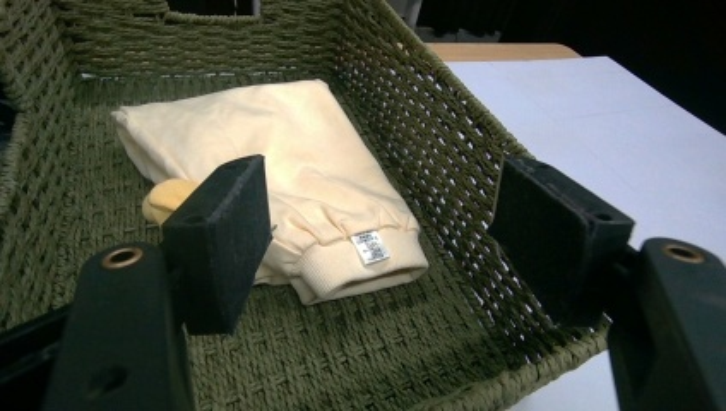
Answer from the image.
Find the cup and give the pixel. I can't spot any cup.
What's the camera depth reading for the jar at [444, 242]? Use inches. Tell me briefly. I can't answer that: there isn't a jar in the photo.
